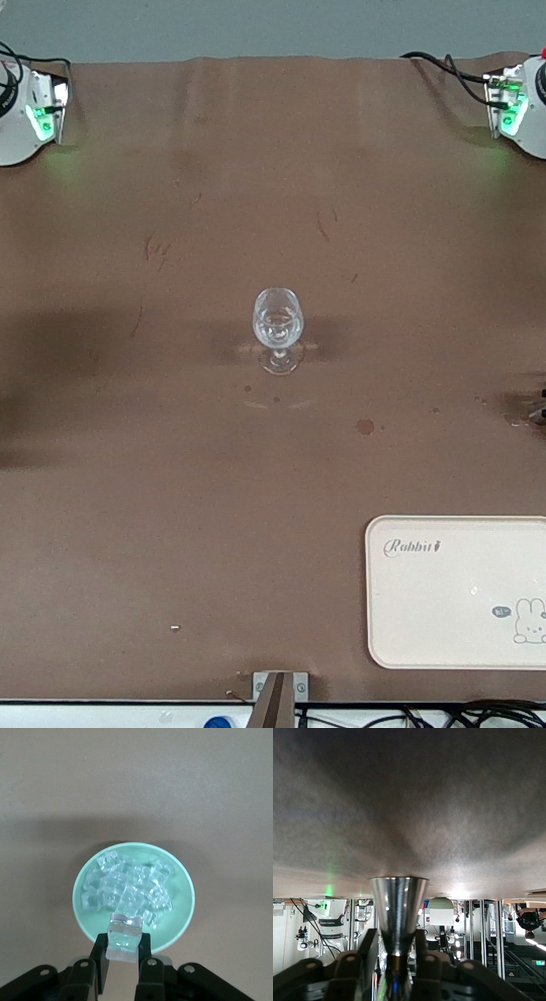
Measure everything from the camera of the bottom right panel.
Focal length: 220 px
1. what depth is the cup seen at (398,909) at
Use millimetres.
139 mm
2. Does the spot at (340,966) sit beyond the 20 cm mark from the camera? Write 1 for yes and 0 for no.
0
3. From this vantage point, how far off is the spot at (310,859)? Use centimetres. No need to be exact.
8 cm
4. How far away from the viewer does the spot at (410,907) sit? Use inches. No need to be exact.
6 in
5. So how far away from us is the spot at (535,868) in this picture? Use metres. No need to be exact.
0.11 m
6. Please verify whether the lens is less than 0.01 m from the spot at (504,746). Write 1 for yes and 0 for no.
0
